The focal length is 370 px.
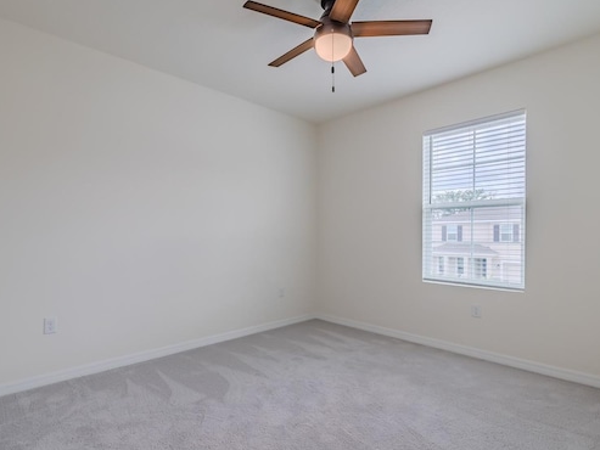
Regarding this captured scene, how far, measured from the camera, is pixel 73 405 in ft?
7.51

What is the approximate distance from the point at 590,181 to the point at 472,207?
2.88 ft

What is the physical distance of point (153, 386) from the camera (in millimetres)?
2614

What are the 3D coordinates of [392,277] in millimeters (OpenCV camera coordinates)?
(1007, 581, 4022)

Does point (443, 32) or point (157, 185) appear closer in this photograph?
point (443, 32)

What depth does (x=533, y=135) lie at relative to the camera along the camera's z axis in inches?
122

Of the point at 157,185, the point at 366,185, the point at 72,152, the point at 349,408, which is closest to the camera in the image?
the point at 349,408

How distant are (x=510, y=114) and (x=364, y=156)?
151 cm

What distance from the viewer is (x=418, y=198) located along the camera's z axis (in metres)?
3.83

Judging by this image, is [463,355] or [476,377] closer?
[476,377]

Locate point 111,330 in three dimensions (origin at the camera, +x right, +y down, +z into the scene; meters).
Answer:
(-1.57, 0.88, 2.96)

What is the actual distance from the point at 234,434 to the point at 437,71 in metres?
3.28

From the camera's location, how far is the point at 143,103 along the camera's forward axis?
3191mm

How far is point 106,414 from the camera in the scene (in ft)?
7.20

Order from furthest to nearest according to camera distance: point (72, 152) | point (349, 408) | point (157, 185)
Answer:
1. point (157, 185)
2. point (72, 152)
3. point (349, 408)

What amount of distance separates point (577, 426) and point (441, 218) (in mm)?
1989

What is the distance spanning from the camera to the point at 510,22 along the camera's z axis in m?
2.61

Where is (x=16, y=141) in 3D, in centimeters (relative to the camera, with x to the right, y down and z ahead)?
(-201, -59, 253)

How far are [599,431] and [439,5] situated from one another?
2.74 metres

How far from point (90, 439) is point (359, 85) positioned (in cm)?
352

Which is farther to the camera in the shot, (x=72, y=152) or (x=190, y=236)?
(x=190, y=236)

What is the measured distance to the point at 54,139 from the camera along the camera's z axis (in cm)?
270

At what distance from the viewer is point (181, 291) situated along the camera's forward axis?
11.3 feet
